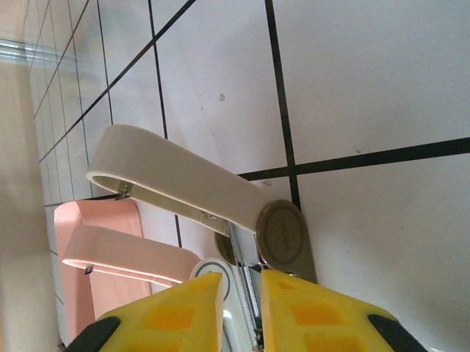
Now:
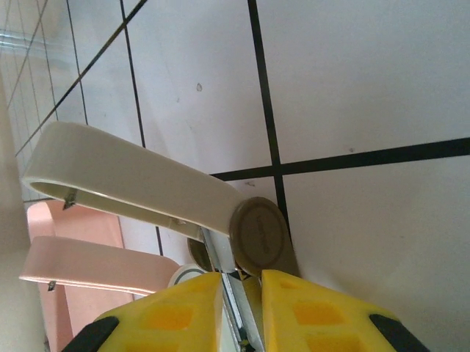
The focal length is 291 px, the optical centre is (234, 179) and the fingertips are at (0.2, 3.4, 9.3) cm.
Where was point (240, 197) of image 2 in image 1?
[266, 199]
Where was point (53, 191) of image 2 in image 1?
[110, 185]
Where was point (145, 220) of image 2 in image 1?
[182, 214]
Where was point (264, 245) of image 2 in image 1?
[285, 243]
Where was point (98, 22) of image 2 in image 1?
[128, 39]
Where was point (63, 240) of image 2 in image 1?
[100, 229]
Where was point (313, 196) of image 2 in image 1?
[324, 193]
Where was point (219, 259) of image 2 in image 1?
[242, 253]
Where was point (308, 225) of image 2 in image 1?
[319, 220]
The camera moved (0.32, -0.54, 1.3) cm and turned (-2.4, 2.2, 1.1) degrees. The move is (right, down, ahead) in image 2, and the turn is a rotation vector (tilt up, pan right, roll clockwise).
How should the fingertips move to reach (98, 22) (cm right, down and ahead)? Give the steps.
Match in image 1: (128, 39)
Lens distortion: small
Corrected for the turn = (128, 39) rotated by (2.4, -2.2, -1.1) degrees = (110, 24)
Shift in x = 110 - 98 = 12 px
Pixels from centre = 110 - 234 = -124 px
Depth = (focal length * move right - pixels from centre * move ahead) / shift = (291 * 0.32 - (-124) * 1.3) / 12 = (93.12 - (-161.2)) / 12 = 254.32 / 12 = 21.2 cm
Right of the camera ≈ -10.0 cm
Down from the camera ≈ -11.6 cm
Offset = (right, down, depth) - fingertips = (-10.0, -11.6, 21.2) - (0.2, 3.4, 9.3) = (-10.2, -15.0, 11.9) cm
Is that point where the fingertips would close? no
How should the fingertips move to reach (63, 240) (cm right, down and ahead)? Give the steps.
Match in image 1: (100, 229)
Lens distortion: small
Corrected for the turn = (100, 229) rotated by (2.4, -2.2, -1.1) degrees = (88, 220)
Shift in x = 88 - 63 = 25 px
Pixels from centre = 88 - 234 = -146 px
Depth = (focal length * move right - pixels from centre * move ahead) / shift = (291 * 0.32 - (-146) * 1.3) / 25 = (93.12 - (-189.8)) / 25 = 282.92 / 25 = 11.3 cm
Right of the camera = (x - centre x) * depth / focal length = (63 - 234) * 11.3 / 291 = -6.6 cm
Down from the camera = (y - centre y) * depth / focal length = (240 - 179) * 11.3 / 291 = 2.4 cm
Offset = (right, down, depth) - fingertips = (-6.6, 2.4, 11.3) - (0.2, 3.4, 9.3) = (-6.8, -1.0, 2.0) cm
Is that point where the fingertips would close? no
